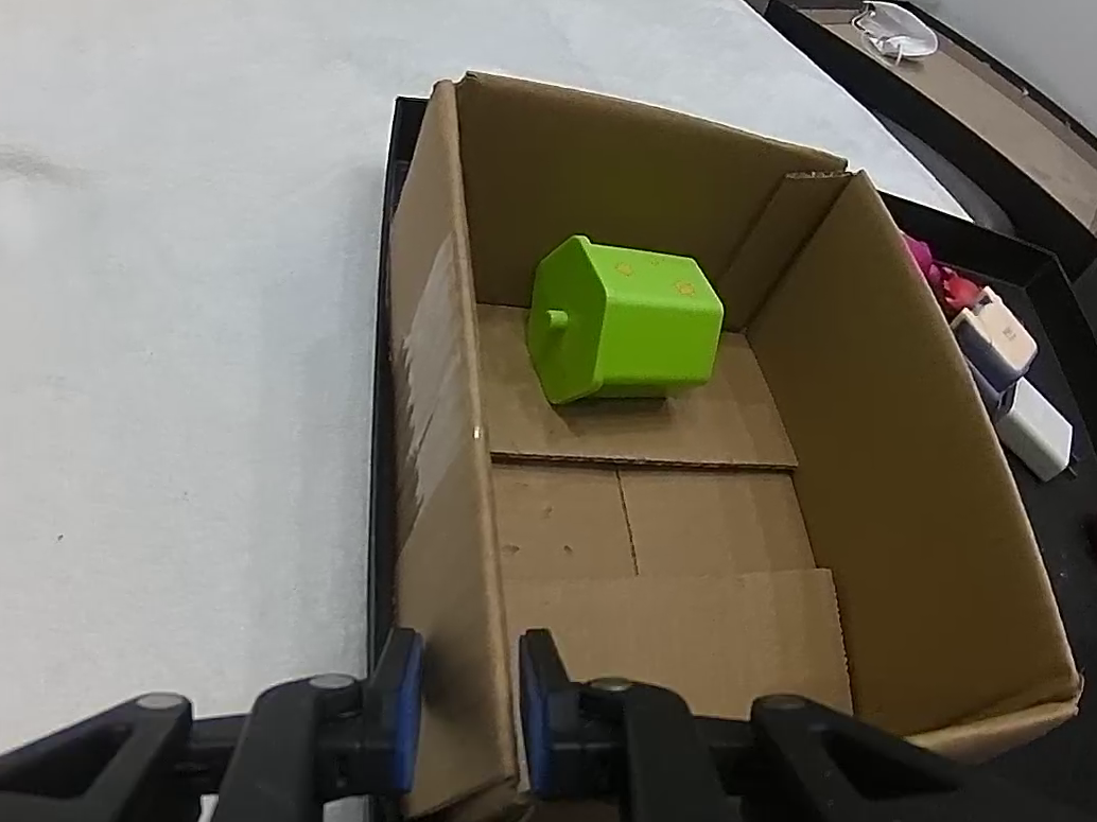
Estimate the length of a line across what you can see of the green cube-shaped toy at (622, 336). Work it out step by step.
Actual size ≈ 4.9 cm
Opposite edges: (613, 398), (636, 249)
Size in pixels = sqrt((636 - 613)^2 + (398 - 249)^2) = 151 px
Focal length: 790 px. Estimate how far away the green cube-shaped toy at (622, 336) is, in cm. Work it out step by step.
Distance = focal length * actual size / size in pixels = 790 * 4.9 / 151 = 25.6 cm
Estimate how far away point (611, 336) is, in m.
0.242
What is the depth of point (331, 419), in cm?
26.9
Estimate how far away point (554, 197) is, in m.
0.252
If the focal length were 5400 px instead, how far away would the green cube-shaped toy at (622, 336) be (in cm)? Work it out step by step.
Distance = focal length * actual size / size in pixels = 5400 * 4.9 / 151 = 175.2 cm
